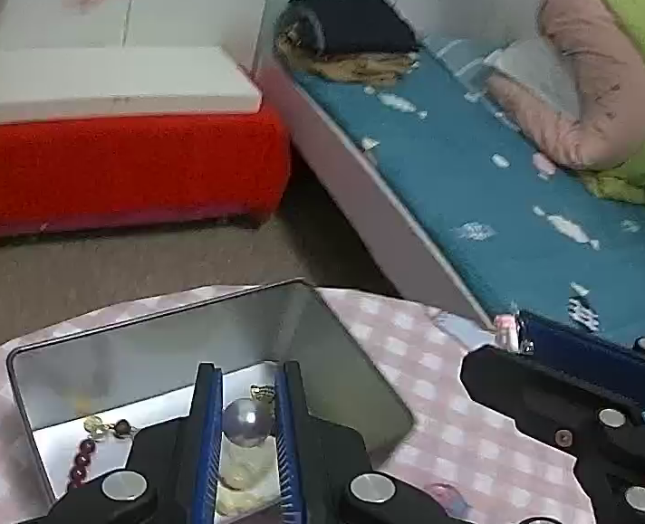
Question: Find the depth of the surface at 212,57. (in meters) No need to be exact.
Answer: Approx. 1.40 m.

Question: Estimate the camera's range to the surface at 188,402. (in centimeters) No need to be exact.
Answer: Approx. 28 cm.

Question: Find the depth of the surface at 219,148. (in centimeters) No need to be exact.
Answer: Approx. 128 cm.

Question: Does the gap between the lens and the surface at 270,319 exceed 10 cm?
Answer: Yes.

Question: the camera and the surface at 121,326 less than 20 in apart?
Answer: Yes.

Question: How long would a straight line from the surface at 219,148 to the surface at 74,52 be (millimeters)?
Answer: Approx. 470 mm.

